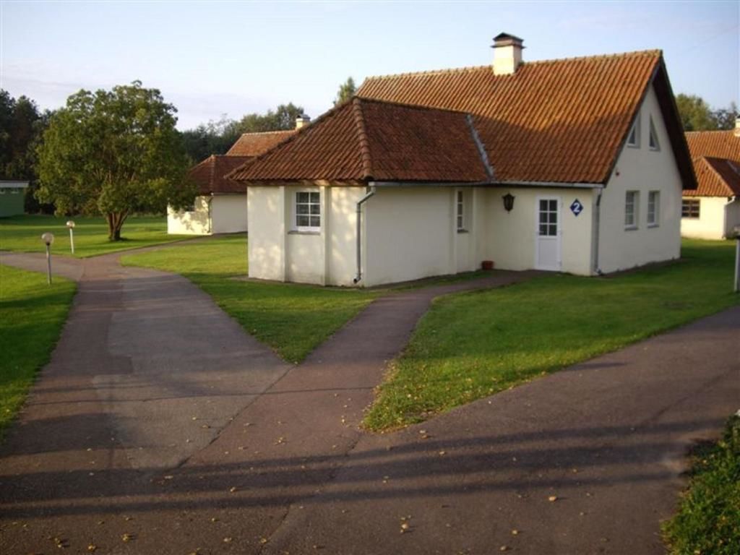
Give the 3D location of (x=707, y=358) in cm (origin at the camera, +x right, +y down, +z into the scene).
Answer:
(466, 111, 1112)

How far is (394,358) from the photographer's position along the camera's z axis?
37.1 feet

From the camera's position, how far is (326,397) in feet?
30.6

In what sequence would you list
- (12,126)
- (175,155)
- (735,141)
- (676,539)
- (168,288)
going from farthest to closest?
(12,126)
(735,141)
(175,155)
(168,288)
(676,539)

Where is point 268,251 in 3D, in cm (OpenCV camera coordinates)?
(-263, -68, 2088)

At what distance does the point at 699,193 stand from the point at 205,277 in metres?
27.5

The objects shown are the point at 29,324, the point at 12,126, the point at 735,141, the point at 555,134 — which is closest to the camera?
the point at 29,324

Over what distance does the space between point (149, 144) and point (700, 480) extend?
1369 inches

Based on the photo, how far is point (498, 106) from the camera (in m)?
25.6

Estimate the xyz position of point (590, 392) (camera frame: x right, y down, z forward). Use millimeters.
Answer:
(2549, 1323, 9297)

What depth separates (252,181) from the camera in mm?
20344

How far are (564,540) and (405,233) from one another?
14.8 meters

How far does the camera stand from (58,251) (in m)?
32.8

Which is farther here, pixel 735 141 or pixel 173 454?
pixel 735 141

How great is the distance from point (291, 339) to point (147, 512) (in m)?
6.57

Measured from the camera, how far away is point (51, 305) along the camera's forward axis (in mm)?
17125

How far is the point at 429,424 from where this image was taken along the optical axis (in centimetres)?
814

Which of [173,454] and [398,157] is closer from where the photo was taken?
[173,454]

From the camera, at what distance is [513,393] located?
9227 mm

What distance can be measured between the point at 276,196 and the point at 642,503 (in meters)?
15.3

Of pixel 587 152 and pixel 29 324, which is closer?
pixel 29 324

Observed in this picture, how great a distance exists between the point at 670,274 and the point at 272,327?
13.7 meters

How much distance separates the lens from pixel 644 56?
24.2 meters
